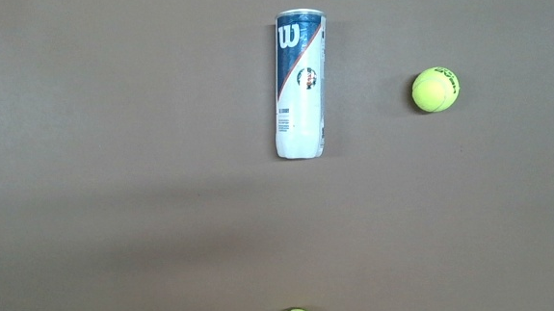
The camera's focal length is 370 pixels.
> Depth of the can near <301, 26> from the viewer?
Roughly 21 inches.
> Can you estimate how wide the can near <301, 26> actually is?
I'd say 3 inches.
> If I'm looking through this camera, how far away is the tennis ball near <435, 88>?
Roughly 22 inches.
> Check the length of the can near <301, 26>.
close to 8 inches
